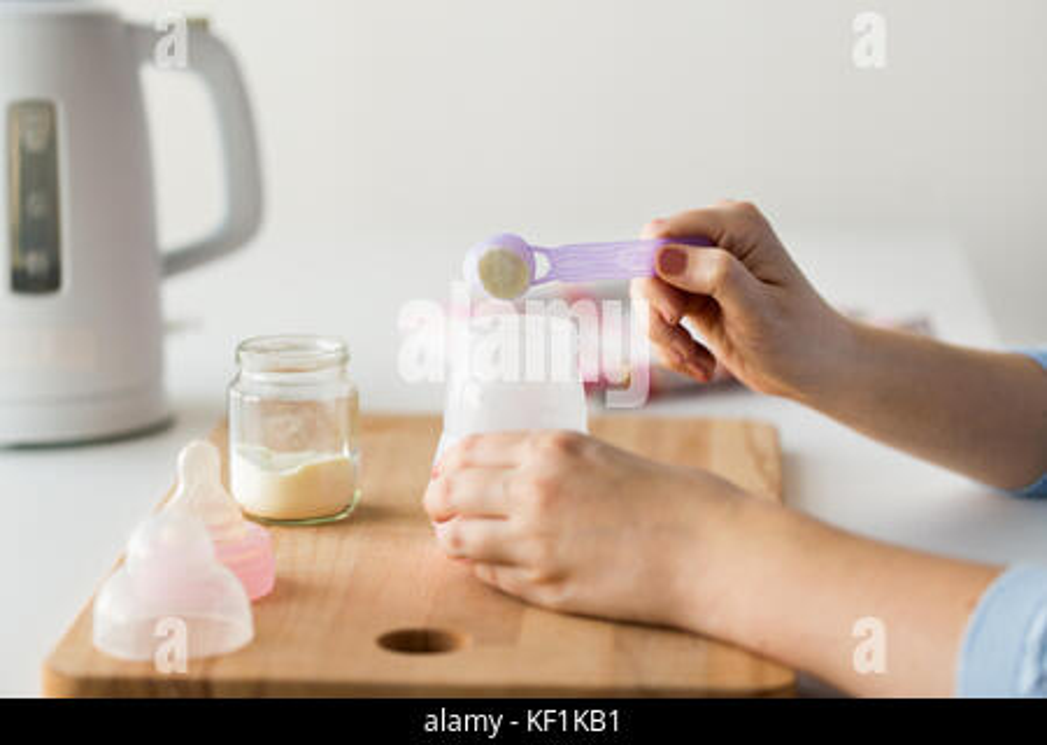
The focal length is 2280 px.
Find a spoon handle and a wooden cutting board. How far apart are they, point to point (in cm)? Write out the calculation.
Spoon handle: at (608, 259), depth: about 112.4 cm
Wooden cutting board: at (440, 599), depth: about 105.4 cm
Gap across the image: about 17.9 cm
Depth gap = 112.4 - 105.4 = 7.0 cm
Total distance = sqrt(gap across the image^2 + depth gap^2) = sqrt(17.9^2 + 7.0^2) = 19.2 cm
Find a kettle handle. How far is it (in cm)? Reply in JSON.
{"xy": [231, 145], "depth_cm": 145.5}
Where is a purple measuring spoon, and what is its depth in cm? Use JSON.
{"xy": [564, 264], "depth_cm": 112.0}
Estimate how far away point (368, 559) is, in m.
1.105
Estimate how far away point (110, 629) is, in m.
0.990
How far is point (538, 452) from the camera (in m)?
1.056
